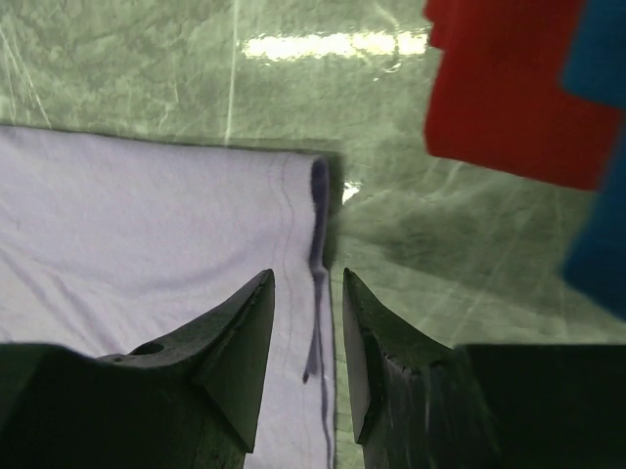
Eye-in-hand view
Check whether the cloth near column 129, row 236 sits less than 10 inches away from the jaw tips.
Yes
